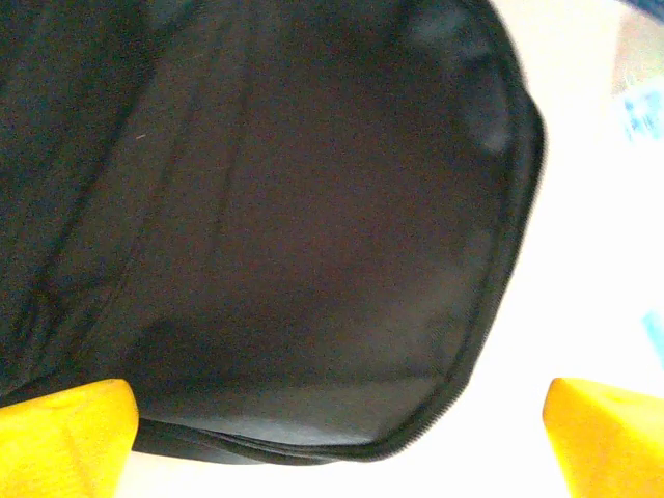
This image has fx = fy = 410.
pixel (x=510, y=395) depth beyond pixel (x=277, y=233) - 2.7 inches.
pixel (x=485, y=354) to pixel (x=558, y=343) dist - 2.4 inches.
farthest of pixel (x=620, y=145) and pixel (x=302, y=258) - Pixel (x=620, y=145).
pixel (x=485, y=354) z distance from camera - 10.5 inches.
Euclidean distance pixel (x=510, y=395) to pixel (x=277, y=233) - 7.6 inches.
pixel (x=435, y=99) or pixel (x=558, y=343) nearer camera - Pixel (x=435, y=99).
